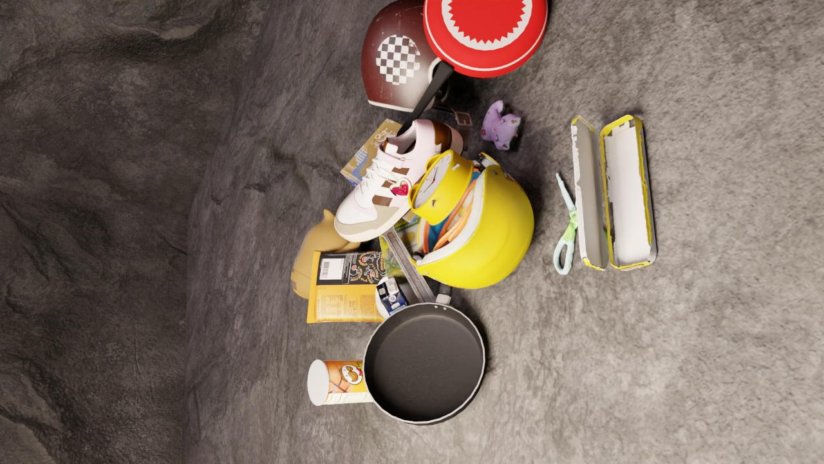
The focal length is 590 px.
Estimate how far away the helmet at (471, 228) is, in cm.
93.7
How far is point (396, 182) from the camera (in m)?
0.969
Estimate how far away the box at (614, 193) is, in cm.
76.2
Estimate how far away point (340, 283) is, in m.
1.261
